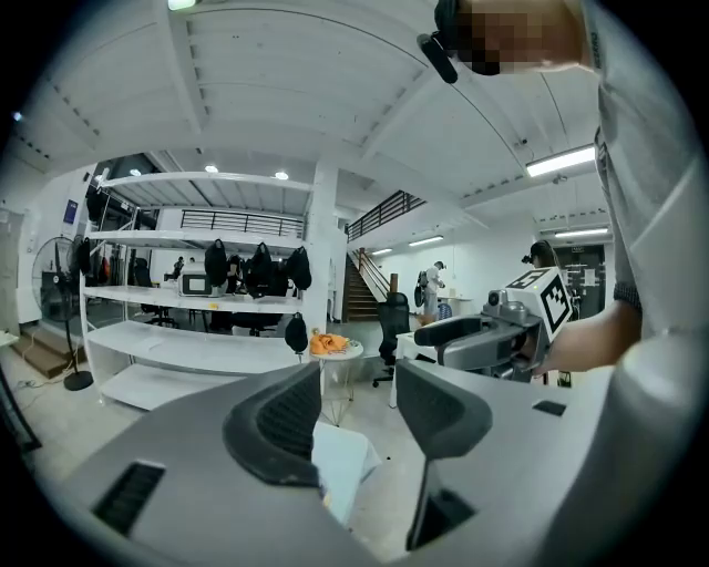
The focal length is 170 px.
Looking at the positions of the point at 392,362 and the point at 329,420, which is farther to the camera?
the point at 392,362

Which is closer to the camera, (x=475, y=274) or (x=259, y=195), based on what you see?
(x=259, y=195)

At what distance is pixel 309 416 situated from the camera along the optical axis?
0.250ft

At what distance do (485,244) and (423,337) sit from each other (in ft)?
13.569

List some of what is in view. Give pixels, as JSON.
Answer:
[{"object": "table", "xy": [346, 463]}]

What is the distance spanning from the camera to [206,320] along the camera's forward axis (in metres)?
1.843

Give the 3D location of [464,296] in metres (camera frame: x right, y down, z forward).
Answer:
(2.541, 0.326, 3.443)

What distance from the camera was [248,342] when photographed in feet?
4.119

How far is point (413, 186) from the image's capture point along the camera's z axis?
2.094 meters

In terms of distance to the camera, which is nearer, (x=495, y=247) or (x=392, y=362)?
(x=392, y=362)

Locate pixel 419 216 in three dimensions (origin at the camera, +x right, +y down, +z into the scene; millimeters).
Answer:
(1489, -1521, 3562)

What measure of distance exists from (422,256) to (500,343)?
4.836m

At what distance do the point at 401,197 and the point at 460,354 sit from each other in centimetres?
470.5

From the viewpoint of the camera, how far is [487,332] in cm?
13.9

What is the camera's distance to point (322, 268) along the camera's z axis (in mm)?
1518

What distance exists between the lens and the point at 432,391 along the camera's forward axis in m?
0.060

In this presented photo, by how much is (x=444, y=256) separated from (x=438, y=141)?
9.965 feet

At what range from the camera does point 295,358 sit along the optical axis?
1150mm
